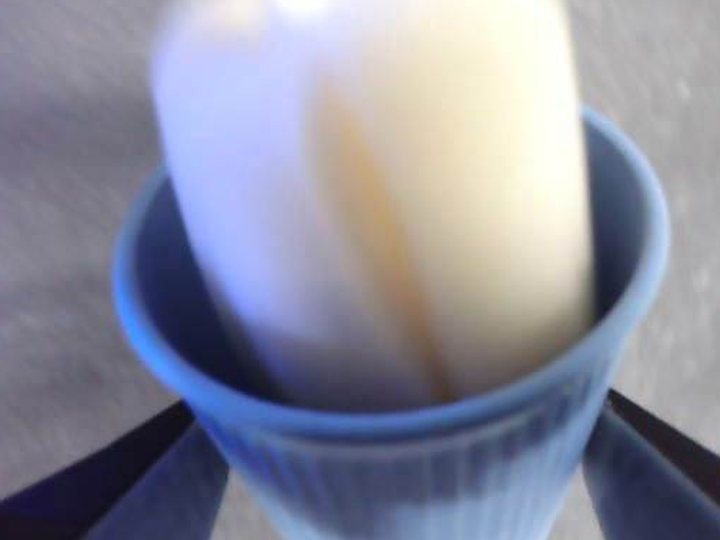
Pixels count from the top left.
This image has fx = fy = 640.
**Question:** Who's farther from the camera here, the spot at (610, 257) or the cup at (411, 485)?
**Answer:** the spot at (610, 257)

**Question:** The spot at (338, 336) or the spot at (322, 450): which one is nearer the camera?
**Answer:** the spot at (322, 450)

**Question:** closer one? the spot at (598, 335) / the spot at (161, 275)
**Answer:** the spot at (598, 335)

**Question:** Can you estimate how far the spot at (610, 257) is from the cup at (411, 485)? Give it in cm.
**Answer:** 5.9 centimetres

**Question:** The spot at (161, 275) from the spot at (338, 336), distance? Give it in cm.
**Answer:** 3.5 centimetres

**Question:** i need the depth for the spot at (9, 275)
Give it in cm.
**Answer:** 16.8 centimetres

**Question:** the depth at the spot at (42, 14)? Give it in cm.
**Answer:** 15.3 centimetres

